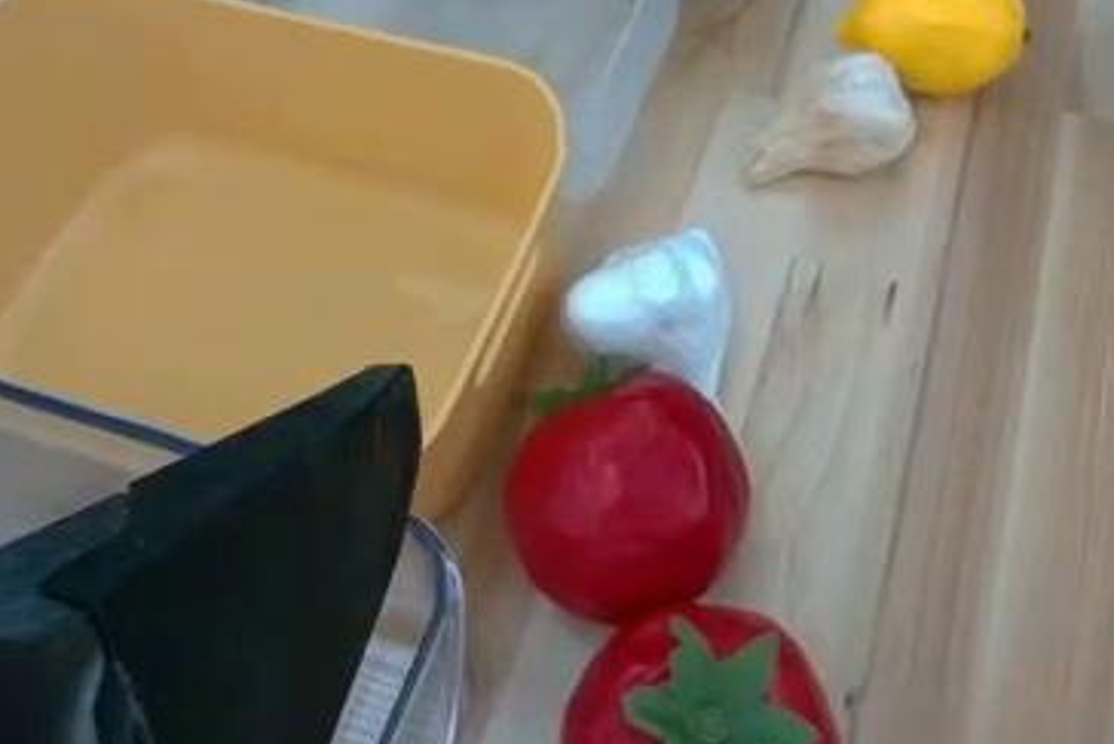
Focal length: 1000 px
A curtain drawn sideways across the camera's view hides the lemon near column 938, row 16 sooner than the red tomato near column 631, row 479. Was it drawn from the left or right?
right
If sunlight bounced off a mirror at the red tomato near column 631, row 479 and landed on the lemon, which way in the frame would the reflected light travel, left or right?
right
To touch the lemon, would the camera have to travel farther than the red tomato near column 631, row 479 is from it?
yes
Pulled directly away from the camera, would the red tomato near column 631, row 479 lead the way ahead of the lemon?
no
